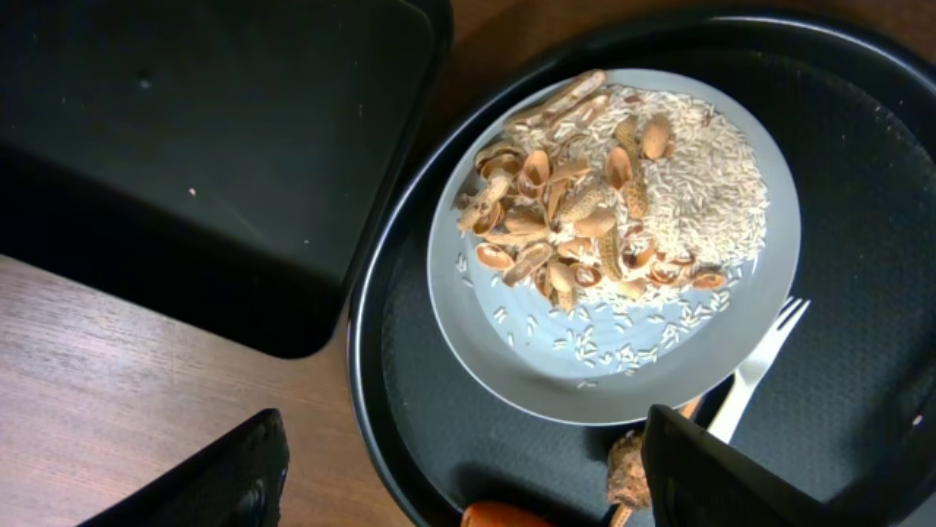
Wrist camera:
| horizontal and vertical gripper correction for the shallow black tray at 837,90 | right by 7 in, up by 2 in |
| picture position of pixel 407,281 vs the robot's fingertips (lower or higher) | higher |
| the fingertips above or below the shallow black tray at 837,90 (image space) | below |
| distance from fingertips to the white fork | 10 in |
